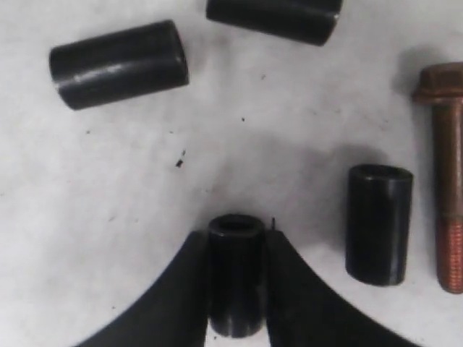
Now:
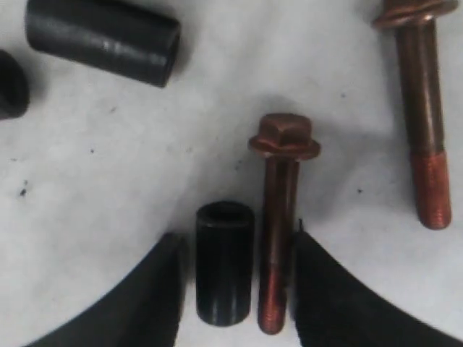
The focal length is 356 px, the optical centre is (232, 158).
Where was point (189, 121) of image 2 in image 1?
[332, 83]
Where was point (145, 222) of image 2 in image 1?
[288, 187]
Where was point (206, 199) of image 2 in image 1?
[348, 161]
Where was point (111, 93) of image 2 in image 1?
[261, 61]
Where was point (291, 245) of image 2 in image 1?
on the gripper
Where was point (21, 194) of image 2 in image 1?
[176, 165]
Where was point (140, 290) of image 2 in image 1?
on the gripper
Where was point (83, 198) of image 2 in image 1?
[231, 166]
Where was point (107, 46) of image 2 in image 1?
[282, 4]
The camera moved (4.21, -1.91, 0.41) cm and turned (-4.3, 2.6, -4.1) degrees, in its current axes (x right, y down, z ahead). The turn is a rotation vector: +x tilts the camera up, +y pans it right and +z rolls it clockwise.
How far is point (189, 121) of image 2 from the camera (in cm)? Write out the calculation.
Same point in image 1: (332, 83)
Lens distortion: small
Corrected for the turn = (332, 83) rotated by (4.3, -2.6, 4.1) degrees = (322, 63)
Shift in x = 322 - 189 = 133 px
Pixels from centre = 322 - 232 = 90 px
Depth = (focal length × move right - pixels from centre × move ahead) / shift = (356 × 4.21 - 90 × 0.41) / 133 = (1498.76 - 36.9) / 133 = 1461.86 / 133 = 11.0 cm
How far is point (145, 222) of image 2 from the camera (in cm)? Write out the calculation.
Same point in image 1: (288, 187)
Lens distortion: small
Corrected for the turn = (288, 187) rotated by (4.3, -2.6, 4.1) degrees = (270, 163)
Shift in x = 270 - 145 = 125 px
Pixels from centre = 270 - 232 = 38 px
Depth = (focal length × move right - pixels from centre × move ahead) / shift = (356 × 4.21 - 38 × 0.41) / 125 = (1498.76 - 15.58) / 125 = 1483.18 / 125 = 11.9 cm
